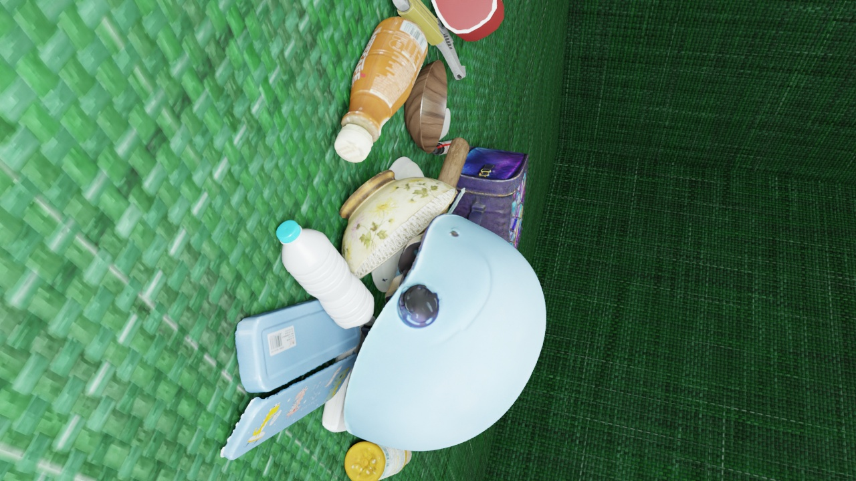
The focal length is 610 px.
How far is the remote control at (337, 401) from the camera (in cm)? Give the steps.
Edges: (362, 328), (334, 432)
Physical span parallel to the image plane ≈ 12.5 cm
Span in pixels = √((362 - 334)² + (432 - 328)²) = 108 px
Distance = focal length · physical span / span in pixels = 610 · 12.5 / 108 = 70.6 cm
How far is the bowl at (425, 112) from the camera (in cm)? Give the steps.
Edges: (428, 63), (428, 153)
Physical span parallel to the image plane ≈ 11.7 cm
Span in pixels = 153 - 63 = 90 px
Distance = focal length · physical span / span in pixels = 610 · 11.7 / 90 = 79.3 cm
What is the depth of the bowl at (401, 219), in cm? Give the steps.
Edges: (350, 271), (449, 184)
Physical span parallel to the image plane ≈ 13.5 cm
Span in pixels = √((449 - 350)² + (271 - 184)²) = 132 px
Distance = focal length · physical span / span in pixels = 610 · 13.5 / 132 = 62.4 cm
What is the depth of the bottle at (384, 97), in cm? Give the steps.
Edges: (411, 21), (343, 159)
Physical span parallel to the image plane ≈ 15.0 cm
Span in pixels = √((411 - 343)² + (159 - 21)²) = 154 px
Distance = focal length · physical span / span in pixels = 610 · 15.0 / 154 = 59.4 cm
